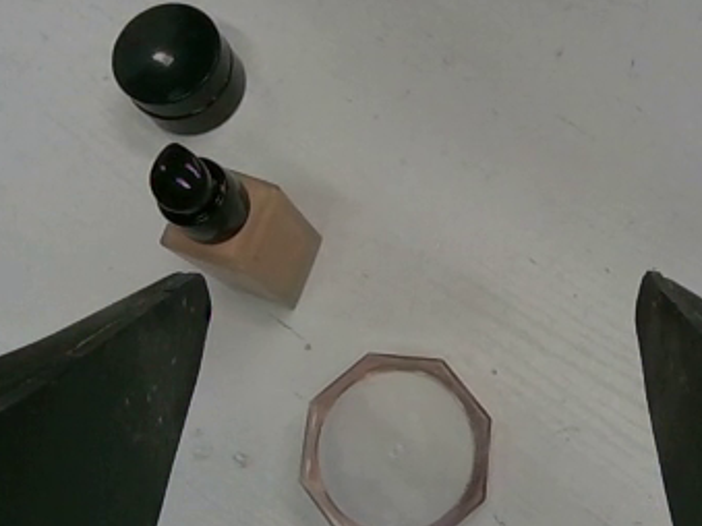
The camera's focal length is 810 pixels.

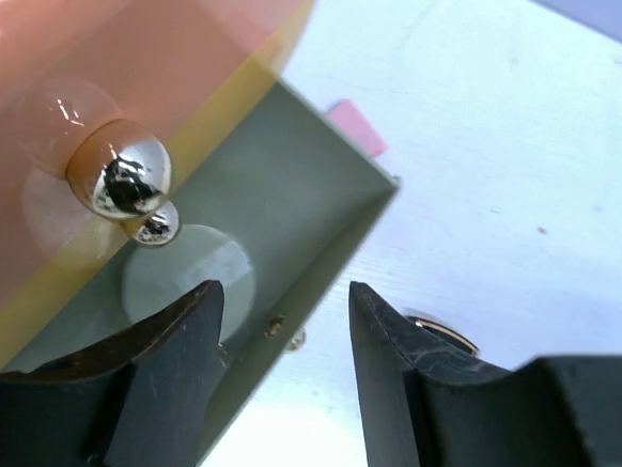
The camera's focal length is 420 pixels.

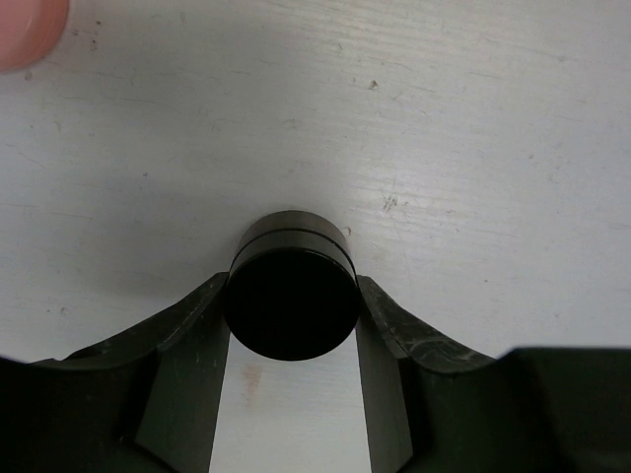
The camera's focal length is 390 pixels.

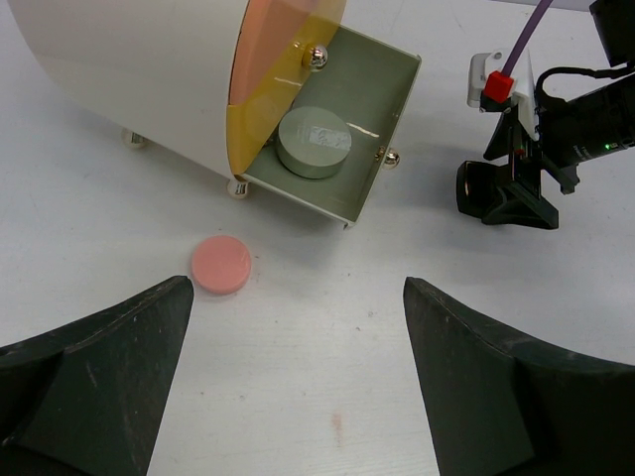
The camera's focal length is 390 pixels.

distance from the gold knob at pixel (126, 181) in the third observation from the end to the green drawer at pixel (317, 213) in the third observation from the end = 18 centimeters
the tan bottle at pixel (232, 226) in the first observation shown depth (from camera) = 26 centimeters
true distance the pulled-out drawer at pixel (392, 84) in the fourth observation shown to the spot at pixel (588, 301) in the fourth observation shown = 33 centimeters
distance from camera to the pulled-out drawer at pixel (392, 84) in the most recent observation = 41 centimeters
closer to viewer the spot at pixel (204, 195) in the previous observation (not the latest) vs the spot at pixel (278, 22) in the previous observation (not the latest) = The spot at pixel (278, 22) in the previous observation (not the latest)
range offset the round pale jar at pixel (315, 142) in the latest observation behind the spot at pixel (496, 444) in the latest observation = 31 centimeters
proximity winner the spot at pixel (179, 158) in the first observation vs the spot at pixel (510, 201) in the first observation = The spot at pixel (179, 158) in the first observation
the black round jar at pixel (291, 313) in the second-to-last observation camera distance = 13 centimeters
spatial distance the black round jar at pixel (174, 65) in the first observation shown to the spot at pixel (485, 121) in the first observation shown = 13 centimeters
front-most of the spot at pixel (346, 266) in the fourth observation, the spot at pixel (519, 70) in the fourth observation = The spot at pixel (519, 70) in the fourth observation
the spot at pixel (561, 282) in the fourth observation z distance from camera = 44 centimeters
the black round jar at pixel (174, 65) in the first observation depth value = 33 centimeters
